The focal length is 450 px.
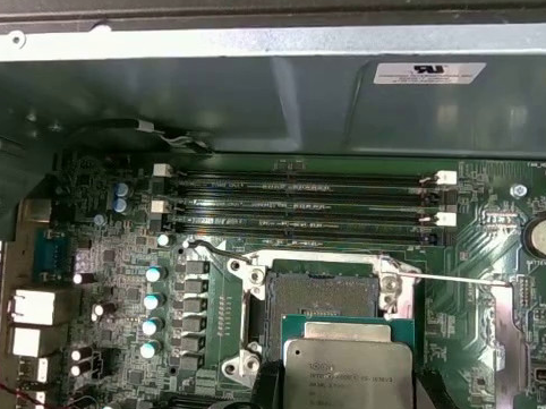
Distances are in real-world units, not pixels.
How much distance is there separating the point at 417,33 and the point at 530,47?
2.3 cm

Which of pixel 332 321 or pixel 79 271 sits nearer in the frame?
pixel 332 321

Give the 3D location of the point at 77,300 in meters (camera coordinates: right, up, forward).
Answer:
(-0.112, -0.055, 0.251)

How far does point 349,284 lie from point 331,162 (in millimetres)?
66

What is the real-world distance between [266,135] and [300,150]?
2.9 cm

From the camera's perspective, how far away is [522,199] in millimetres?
236

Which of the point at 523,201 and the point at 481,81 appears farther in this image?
the point at 523,201

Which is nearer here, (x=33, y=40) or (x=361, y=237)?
(x=33, y=40)

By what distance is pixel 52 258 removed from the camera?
25.2 centimetres

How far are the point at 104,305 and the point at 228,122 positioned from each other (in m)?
0.12

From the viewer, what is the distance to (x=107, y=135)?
0.23 metres

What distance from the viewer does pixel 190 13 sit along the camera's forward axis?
10.5 centimetres

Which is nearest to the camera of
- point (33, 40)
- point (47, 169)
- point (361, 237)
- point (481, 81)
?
point (33, 40)

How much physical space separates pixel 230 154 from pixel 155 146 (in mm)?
42

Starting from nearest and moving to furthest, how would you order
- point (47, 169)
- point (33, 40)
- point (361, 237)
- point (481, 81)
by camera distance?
point (33, 40), point (481, 81), point (47, 169), point (361, 237)

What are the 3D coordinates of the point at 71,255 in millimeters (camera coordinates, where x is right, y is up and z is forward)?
(-118, -30, 257)

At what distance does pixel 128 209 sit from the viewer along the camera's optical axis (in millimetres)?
255

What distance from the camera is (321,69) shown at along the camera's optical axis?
136mm

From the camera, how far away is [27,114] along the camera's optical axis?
189mm

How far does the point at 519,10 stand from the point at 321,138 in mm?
127

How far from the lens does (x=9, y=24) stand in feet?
0.36

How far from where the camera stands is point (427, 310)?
235mm

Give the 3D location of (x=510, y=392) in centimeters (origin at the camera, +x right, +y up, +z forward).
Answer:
(9.1, -7.2, 17.6)
